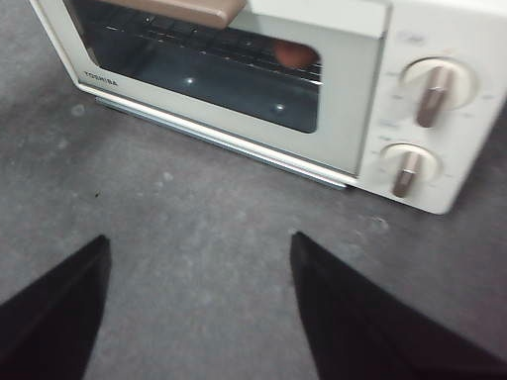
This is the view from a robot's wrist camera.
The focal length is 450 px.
How far must the end effector travel sideways and vertically to aim directly at the egg at (296,54)?
7.1 cm to the right, 1.3 cm up
Along the gripper's pointing direction, would the oven at (269,34) lie beyond a 29 cm advance? True or false?
False
If we only count the gripper's forward direction, how far is the egg at (296,54) from the fingertips?
22.1 cm
